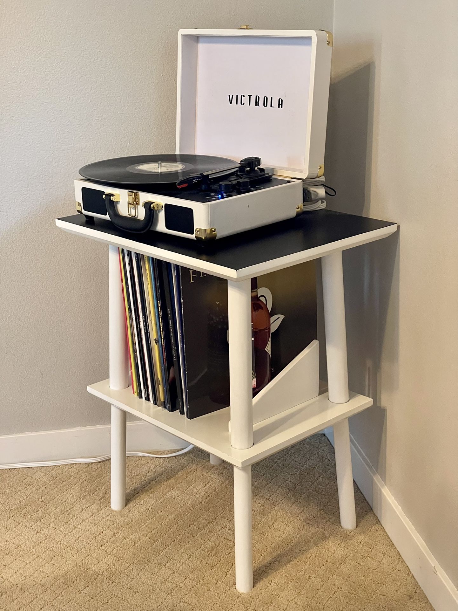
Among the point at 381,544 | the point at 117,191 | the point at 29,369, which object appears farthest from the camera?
the point at 29,369

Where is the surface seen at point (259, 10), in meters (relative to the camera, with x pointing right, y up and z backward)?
(0.06, 0.62, -1.26)

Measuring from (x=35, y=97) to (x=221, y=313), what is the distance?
609mm

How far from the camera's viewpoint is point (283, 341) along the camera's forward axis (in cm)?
115

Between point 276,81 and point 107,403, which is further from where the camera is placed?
point 107,403

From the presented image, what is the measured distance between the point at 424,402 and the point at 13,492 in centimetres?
94

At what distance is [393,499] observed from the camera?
1200 mm

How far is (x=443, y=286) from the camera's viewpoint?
950 millimetres

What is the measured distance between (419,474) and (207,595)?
0.44 metres

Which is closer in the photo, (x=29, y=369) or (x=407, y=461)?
(x=407, y=461)

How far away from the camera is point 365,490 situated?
133 cm

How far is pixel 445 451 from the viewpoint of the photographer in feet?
3.25

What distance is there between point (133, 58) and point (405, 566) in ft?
3.78

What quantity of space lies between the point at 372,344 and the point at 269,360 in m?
0.24

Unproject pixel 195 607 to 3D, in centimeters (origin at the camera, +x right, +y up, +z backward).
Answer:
(-6, -54, -108)

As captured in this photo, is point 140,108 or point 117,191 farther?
point 140,108

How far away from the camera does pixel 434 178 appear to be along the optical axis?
0.94 meters

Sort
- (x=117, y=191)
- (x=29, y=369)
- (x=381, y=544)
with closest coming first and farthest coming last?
(x=117, y=191)
(x=381, y=544)
(x=29, y=369)

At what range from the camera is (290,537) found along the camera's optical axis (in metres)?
1.23

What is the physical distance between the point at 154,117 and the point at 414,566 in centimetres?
104

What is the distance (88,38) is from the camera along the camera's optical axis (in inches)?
48.5

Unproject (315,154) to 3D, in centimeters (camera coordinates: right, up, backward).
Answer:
(16, 28, -110)

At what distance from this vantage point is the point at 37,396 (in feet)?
4.80
